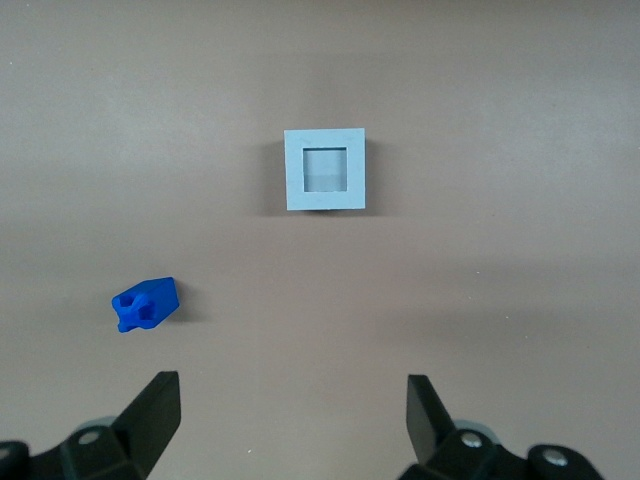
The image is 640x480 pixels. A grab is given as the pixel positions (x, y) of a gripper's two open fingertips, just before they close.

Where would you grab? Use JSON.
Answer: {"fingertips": [[134, 277], [144, 336]]}

